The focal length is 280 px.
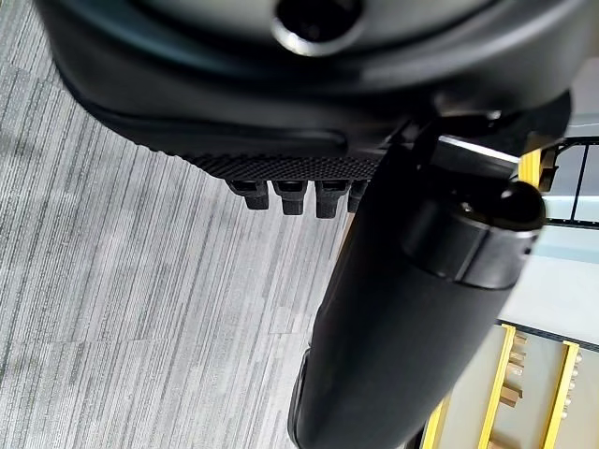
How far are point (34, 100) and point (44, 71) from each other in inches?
1.95

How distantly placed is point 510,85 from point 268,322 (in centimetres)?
96.3

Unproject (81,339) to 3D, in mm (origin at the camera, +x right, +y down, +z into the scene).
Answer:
(-452, 196, 549)

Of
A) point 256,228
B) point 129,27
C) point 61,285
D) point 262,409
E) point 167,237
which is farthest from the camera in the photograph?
point 262,409

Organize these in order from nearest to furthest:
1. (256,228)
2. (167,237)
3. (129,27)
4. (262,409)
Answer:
1. (129,27)
2. (167,237)
3. (256,228)
4. (262,409)

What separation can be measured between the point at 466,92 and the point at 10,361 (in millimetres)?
727

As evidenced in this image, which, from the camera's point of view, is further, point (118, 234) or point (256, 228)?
point (256, 228)

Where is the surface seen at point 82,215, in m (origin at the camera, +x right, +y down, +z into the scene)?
(-0.424, -0.041, 0.517)

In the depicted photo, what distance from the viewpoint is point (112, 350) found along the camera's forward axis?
1.955 feet

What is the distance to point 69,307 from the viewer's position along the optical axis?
0.525 m

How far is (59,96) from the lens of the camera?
1.513 feet

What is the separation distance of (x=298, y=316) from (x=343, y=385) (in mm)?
1043

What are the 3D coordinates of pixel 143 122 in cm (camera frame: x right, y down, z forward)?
(-3.5, -2.4, 5.7)

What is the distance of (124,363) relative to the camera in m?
0.618

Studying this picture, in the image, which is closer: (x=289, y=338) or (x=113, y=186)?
(x=113, y=186)

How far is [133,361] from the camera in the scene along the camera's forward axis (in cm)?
63.3

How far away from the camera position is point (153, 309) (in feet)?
2.126

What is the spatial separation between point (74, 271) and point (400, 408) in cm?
65.1

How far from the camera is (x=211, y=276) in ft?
2.446

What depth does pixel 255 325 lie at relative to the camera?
2.952ft

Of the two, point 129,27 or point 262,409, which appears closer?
point 129,27

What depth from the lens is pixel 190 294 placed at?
0.711 meters

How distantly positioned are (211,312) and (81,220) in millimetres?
376
